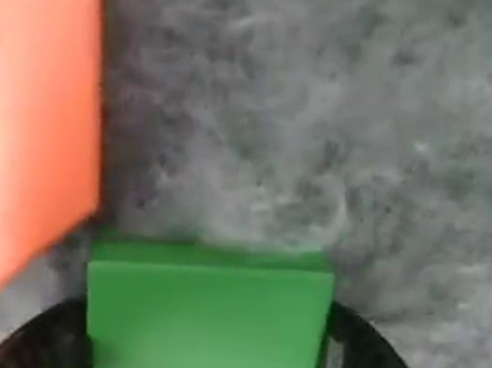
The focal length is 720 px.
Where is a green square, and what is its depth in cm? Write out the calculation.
Pixel: (206, 335)
Edges: (93, 346), (315, 360)
Size in the image = √((315 − 93)² + (360 − 346)²) = 222 px
Real size ≈ 3.6 cm
Depth = focal length × real size / size in the image = 720 × 3.6 / 222 = 11.7 cm
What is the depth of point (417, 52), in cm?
9.8
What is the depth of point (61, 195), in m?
0.10
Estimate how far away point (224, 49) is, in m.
0.10
